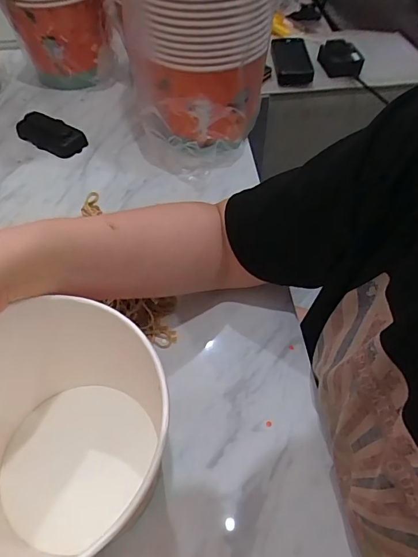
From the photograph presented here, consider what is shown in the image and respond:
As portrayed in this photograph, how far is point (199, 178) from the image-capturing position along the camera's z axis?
21.78 inches

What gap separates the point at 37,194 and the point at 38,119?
5.76 inches

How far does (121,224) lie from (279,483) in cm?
24.9

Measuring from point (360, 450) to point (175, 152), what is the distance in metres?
0.414

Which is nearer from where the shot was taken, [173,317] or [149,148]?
[173,317]

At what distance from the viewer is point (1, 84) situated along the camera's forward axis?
68.2cm

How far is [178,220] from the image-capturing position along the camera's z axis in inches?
14.17

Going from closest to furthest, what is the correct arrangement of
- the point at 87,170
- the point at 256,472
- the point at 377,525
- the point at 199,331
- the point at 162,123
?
the point at 377,525 < the point at 256,472 < the point at 199,331 < the point at 162,123 < the point at 87,170

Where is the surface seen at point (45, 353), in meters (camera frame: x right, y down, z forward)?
(-0.146, 0.067, 0.366)

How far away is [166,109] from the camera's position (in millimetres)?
491

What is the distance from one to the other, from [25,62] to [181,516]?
0.743 metres

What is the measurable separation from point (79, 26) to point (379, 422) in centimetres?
65.5

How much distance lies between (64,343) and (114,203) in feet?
0.747

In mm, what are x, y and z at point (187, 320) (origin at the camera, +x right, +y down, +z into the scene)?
(-22, 44, 433)

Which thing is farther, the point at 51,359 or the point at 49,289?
the point at 51,359

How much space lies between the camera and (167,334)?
1.373 ft

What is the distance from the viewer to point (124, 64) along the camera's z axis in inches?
27.31

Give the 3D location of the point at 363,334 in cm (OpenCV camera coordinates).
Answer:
(12.1, 4.4, 32.0)

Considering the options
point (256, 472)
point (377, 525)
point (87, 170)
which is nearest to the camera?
point (377, 525)

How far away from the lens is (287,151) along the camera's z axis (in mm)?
873

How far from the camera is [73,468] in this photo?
1.086 ft

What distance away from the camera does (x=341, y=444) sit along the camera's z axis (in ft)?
1.068

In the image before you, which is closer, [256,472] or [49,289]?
[49,289]
